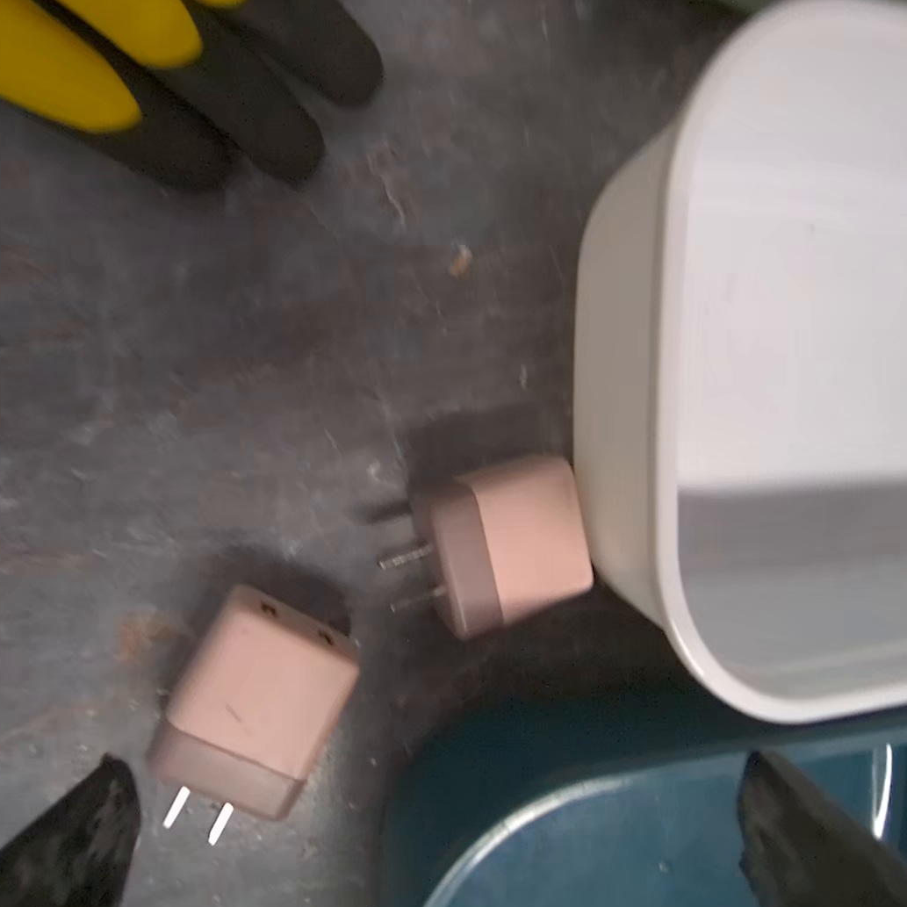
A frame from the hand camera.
Operator: Measure the gap from the fingertips to the pinkish-tan plug near (501, 532). (in millimeters)
Robot: ~82 millimeters
Operator: Measure the gap from the fingertips to the dark teal storage box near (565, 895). (in millimeters)
Robot: ~158 millimeters
